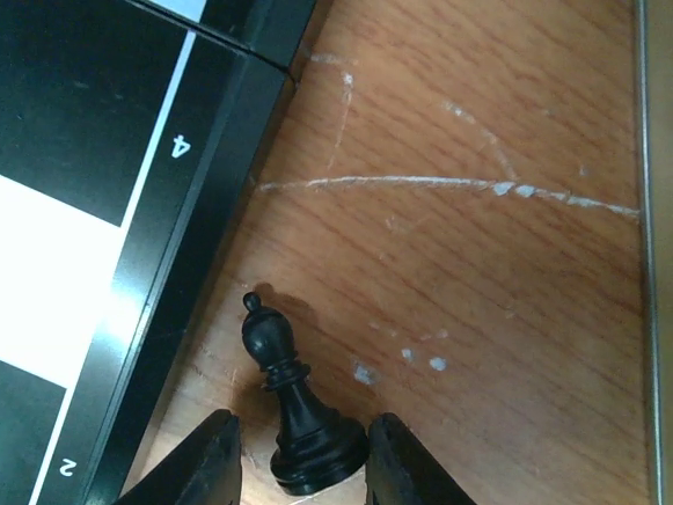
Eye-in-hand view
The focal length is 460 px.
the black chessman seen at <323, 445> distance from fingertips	1 cm
